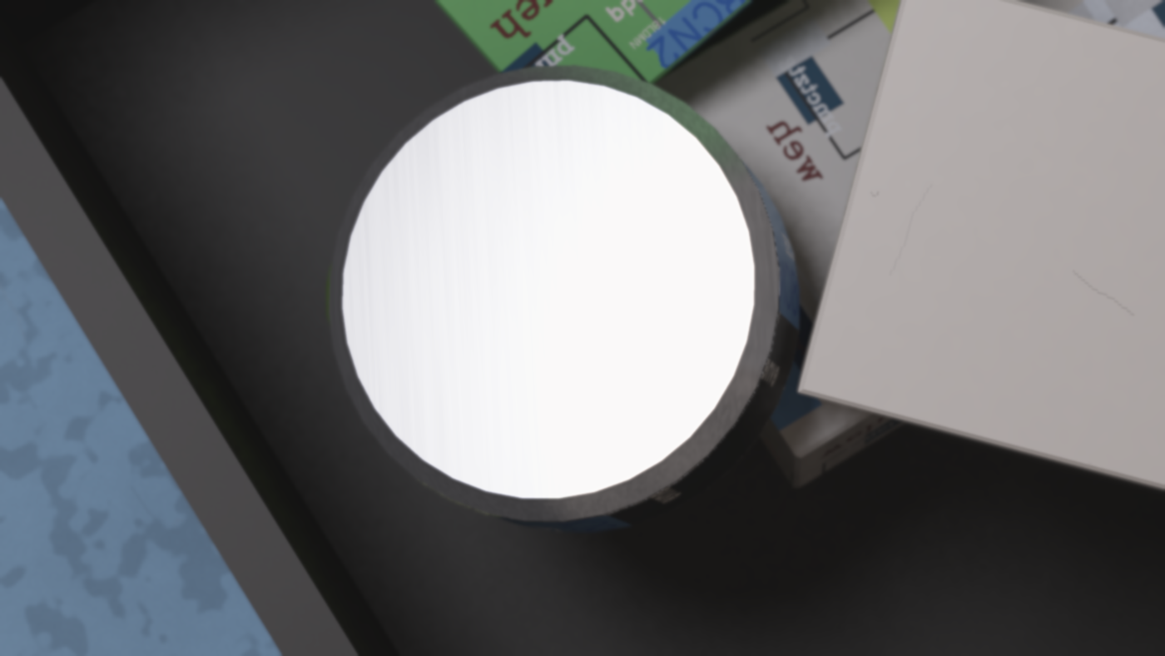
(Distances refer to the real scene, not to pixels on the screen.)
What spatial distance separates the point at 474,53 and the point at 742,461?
0.11 metres

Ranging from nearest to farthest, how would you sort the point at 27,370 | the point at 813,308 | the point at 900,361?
1. the point at 900,361
2. the point at 813,308
3. the point at 27,370

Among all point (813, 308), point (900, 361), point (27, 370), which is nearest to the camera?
point (900, 361)

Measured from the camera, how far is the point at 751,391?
574 mm

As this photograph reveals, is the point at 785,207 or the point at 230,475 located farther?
the point at 785,207

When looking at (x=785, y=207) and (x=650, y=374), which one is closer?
(x=650, y=374)

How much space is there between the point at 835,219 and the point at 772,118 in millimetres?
25

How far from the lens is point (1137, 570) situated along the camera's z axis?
0.73 metres

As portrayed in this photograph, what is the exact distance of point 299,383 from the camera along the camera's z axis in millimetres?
733

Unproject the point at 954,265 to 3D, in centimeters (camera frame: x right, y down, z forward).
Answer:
(6.3, -1.1, 54.1)

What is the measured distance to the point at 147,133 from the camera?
29.13 inches

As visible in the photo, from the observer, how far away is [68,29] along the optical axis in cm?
74.3

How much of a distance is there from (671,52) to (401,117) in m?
0.14

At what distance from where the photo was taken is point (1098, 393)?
540 millimetres

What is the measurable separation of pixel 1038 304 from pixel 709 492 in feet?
0.66

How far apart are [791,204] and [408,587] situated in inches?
5.82

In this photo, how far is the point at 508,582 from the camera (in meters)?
0.73

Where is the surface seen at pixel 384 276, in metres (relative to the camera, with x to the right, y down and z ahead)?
(-0.037, -0.009, 0.588)

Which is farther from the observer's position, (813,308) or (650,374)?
(813,308)

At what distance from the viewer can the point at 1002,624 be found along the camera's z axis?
0.73m

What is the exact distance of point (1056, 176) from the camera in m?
0.54

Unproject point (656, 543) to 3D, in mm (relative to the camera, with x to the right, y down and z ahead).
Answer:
(17, 49, 728)

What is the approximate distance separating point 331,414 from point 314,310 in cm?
2.5
